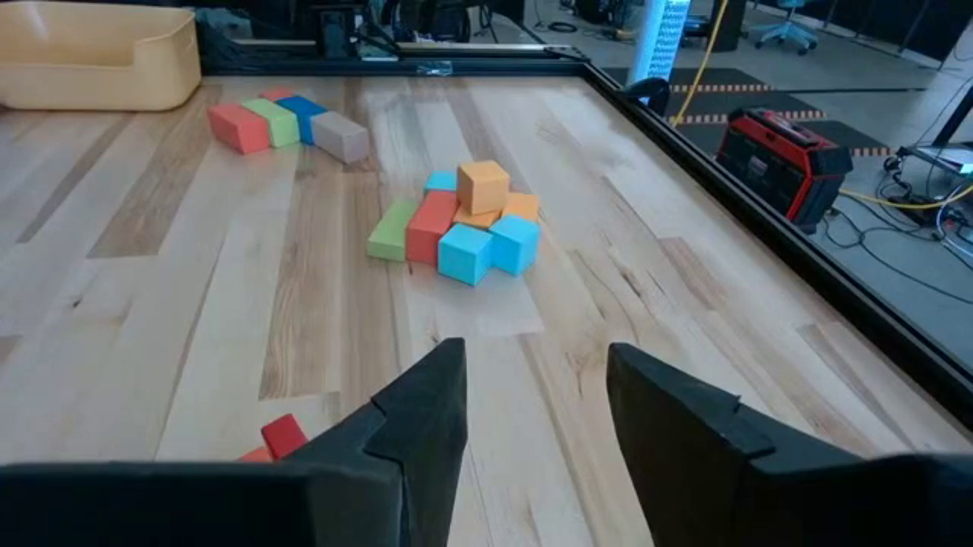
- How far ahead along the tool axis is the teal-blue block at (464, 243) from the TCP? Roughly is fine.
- ~9 in
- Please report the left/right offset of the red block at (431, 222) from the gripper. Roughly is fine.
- left: 2 in
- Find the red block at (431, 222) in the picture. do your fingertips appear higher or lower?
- lower
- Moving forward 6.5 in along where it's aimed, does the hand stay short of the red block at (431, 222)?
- yep
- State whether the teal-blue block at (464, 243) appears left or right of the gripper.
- left
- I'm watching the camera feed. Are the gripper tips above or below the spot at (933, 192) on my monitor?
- below
